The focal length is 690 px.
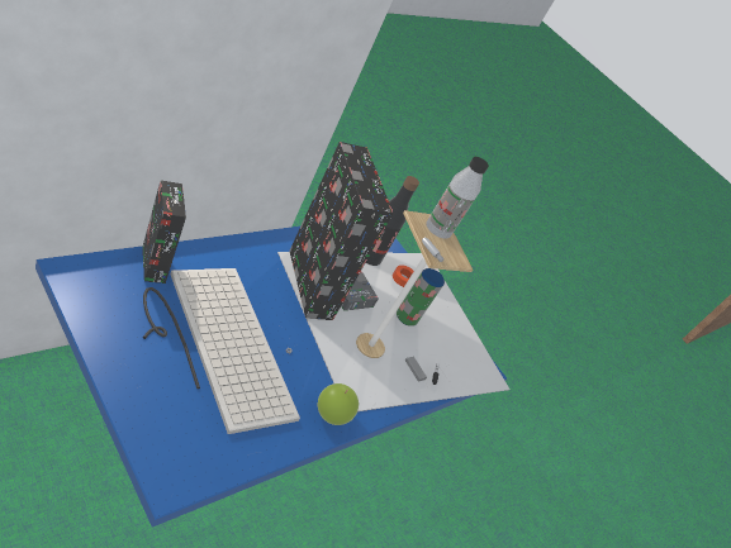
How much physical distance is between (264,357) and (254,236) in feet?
1.135

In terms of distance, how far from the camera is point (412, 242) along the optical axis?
2.890m

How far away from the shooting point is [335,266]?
1284 millimetres

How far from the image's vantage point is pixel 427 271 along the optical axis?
1.420m

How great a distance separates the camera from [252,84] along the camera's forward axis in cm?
156.2

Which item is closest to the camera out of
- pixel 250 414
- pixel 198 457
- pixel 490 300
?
pixel 198 457

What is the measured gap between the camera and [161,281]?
4.235 feet

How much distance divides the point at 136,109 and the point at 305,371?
0.657 metres

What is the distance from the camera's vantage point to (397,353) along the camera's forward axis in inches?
55.51

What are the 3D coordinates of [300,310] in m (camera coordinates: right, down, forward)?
(-0.130, 0.074, 1.390)

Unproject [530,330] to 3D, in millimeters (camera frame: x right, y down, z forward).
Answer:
(671, 232, 2785)

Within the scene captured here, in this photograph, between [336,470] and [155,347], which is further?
[336,470]

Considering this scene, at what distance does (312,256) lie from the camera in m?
1.378

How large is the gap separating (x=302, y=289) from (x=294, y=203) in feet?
2.028

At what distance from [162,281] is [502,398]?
1498 mm

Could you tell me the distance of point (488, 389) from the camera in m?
1.445

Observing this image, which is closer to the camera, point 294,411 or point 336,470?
point 294,411
